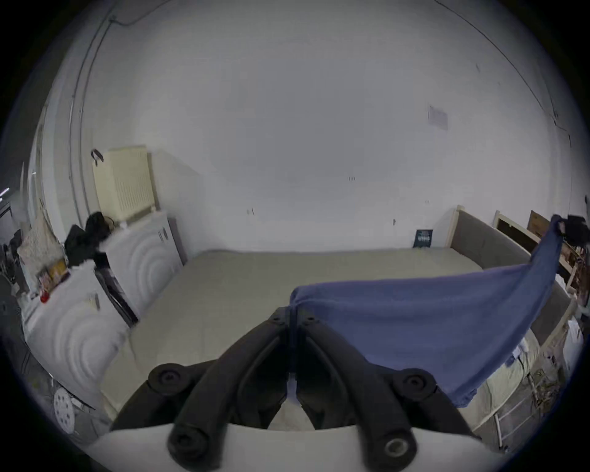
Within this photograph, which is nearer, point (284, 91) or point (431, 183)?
point (284, 91)

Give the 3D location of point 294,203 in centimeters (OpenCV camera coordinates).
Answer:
(-0.4, -20.5, 104.7)

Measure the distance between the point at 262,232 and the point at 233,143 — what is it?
0.600 metres

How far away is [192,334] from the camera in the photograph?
53.5 cm

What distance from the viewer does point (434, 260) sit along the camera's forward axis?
0.927 m

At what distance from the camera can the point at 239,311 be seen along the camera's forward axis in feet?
2.172

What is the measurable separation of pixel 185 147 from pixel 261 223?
74.1 cm

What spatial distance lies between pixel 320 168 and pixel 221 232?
30.90 inches

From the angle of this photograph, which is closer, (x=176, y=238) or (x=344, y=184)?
(x=344, y=184)

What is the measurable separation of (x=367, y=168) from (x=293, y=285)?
0.788 meters

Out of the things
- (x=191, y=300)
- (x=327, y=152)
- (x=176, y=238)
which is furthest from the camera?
(x=176, y=238)

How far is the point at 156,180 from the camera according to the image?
0.987 m

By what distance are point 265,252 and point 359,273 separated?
60.8cm

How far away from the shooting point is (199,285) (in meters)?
0.806

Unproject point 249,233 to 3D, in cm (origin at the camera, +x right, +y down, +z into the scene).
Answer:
(-30.8, -2.6, 113.9)

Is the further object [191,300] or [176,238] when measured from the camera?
[176,238]

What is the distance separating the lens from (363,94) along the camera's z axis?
0.742 m

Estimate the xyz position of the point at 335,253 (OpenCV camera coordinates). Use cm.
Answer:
(25.5, 10.4, 110.0)

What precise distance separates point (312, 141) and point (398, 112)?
0.594m

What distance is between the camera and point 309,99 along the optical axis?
2.563ft

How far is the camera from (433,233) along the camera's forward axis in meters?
1.090

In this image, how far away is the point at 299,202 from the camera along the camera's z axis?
1.045m

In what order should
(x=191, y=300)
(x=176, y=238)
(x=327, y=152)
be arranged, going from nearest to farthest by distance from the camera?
1. (x=191, y=300)
2. (x=327, y=152)
3. (x=176, y=238)
